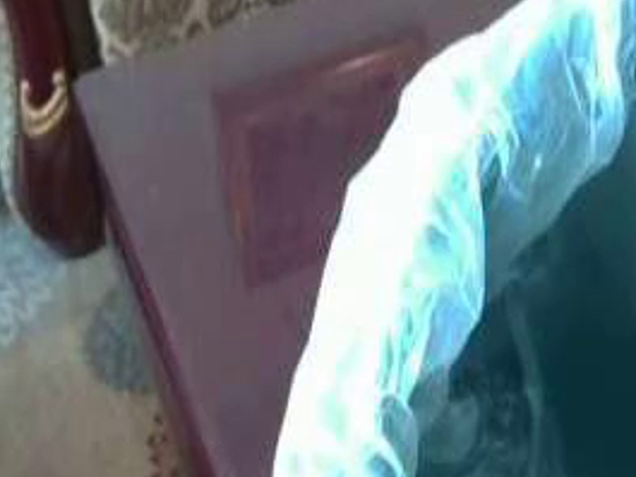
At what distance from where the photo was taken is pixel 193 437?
62.9cm

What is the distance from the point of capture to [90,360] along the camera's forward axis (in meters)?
1.322

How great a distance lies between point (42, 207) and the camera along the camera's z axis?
1.356 meters

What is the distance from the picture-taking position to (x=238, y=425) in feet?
1.997

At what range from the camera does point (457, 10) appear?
3.279ft

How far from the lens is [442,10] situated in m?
1.004

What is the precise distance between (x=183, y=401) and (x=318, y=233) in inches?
7.22

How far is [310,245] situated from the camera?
2.405 ft

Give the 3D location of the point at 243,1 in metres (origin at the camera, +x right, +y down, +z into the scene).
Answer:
(-0.129, -0.311, 1.364)

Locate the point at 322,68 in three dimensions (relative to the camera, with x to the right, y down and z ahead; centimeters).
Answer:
(0.6, -15.2, 93.0)

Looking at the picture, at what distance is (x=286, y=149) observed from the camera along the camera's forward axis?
83.3 centimetres

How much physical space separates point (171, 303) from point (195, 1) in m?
0.744

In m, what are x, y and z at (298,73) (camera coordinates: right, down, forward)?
(-0.022, -0.147, 0.928)

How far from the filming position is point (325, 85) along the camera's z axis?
90.5 cm
